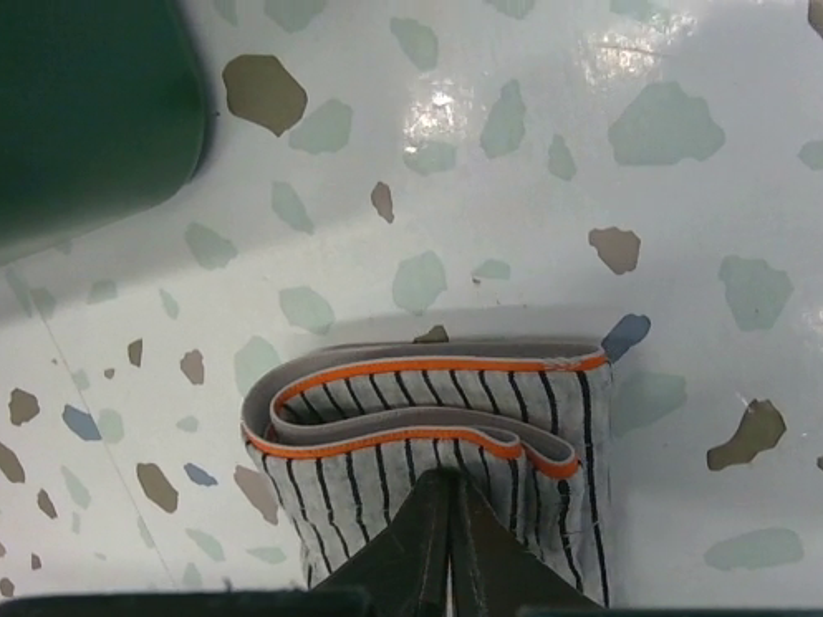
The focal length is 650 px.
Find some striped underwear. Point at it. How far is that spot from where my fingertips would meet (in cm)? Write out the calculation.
Where the fingertips would meet: pixel (449, 485), depth ~ 14.9 cm
Striped underwear: pixel (345, 422), depth ~ 14.2 cm
Forward = object depth - fingertip depth = 14.2 - 14.9 = -0.7 cm
Right of the fingertips ~ -2.2 cm
Down from the fingertips ~ -1.5 cm
Total distance = sqrt(forward**2 + right**2 + down**2) = sqrt((-0.7)**2 + (-2.2)**2 + (-1.5)**2) = 2.8 cm
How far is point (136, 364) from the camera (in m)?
0.191
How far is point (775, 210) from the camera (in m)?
0.118
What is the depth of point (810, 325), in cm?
12.4
